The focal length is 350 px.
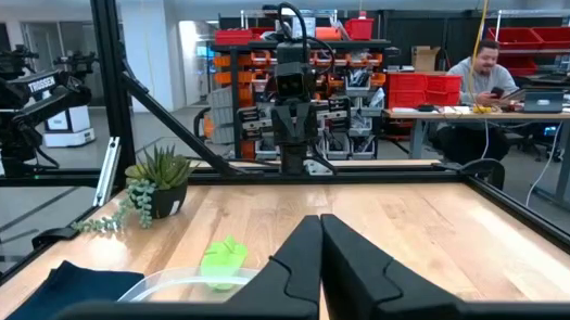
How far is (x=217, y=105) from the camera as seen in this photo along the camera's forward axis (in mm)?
2536

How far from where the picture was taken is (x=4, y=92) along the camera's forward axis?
0.67m

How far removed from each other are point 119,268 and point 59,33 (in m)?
4.34

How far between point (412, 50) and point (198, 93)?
273.6cm

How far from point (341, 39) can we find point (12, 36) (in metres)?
3.79

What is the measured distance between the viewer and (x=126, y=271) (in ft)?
1.32

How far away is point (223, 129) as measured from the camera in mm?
2570

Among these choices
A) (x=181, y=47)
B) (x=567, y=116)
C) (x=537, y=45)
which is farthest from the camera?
(x=181, y=47)

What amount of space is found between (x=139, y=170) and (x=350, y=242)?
0.54 meters

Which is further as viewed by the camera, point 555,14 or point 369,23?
point 555,14

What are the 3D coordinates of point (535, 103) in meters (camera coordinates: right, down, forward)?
(1.472, -0.331, 2.059)

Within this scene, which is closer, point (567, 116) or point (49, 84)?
point (49, 84)

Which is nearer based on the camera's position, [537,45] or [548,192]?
[548,192]

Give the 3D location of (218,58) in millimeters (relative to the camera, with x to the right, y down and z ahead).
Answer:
(-450, -690, 2389)

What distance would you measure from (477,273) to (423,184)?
321 millimetres

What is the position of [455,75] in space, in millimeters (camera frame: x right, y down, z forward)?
(1114, -554, 2305)

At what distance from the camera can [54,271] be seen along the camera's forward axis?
1.257 ft

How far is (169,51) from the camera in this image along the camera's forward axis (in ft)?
14.76

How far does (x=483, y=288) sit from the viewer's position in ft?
1.30

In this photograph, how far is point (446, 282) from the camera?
1.333 feet

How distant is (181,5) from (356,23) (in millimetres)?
3085

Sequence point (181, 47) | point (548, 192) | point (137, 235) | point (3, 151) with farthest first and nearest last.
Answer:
point (181, 47) → point (548, 192) → point (3, 151) → point (137, 235)

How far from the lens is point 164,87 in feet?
14.91
